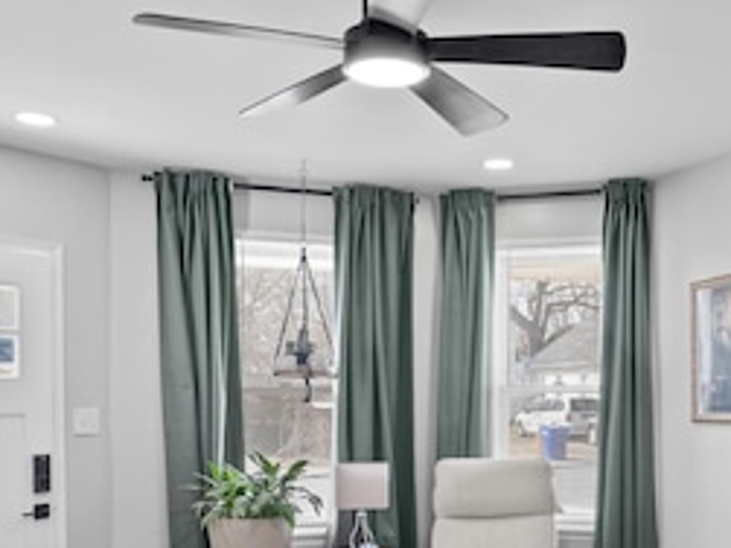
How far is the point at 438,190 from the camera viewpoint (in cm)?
507

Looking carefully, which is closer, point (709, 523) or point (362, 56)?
point (362, 56)

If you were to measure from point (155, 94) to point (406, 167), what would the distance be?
4.58ft

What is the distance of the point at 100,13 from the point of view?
2.89 metres

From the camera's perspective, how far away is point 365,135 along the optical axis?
13.4 feet

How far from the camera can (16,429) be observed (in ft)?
14.4

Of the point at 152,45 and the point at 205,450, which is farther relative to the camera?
the point at 205,450

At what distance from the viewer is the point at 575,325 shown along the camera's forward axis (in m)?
4.99

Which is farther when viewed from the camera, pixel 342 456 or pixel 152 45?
pixel 342 456

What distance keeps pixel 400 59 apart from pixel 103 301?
9.01 feet

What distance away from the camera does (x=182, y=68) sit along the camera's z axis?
3316mm

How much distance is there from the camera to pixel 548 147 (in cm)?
418

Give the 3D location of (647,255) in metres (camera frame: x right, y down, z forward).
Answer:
(1.47, -0.10, 4.72)

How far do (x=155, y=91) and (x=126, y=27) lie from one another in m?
0.60

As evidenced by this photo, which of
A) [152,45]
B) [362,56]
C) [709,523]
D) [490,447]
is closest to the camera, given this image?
[362,56]

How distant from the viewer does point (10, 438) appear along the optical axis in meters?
4.35

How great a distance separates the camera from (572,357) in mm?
4970

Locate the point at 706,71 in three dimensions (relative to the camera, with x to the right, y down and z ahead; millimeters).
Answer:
(1165, -685, 3134)

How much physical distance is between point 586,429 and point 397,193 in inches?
64.1

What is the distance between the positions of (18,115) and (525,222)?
2.48 meters

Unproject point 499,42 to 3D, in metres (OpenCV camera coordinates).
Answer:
(0.33, -0.55, 2.29)

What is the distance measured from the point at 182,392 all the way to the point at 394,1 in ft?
9.11

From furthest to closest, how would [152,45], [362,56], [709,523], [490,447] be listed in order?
[490,447] > [709,523] > [152,45] > [362,56]
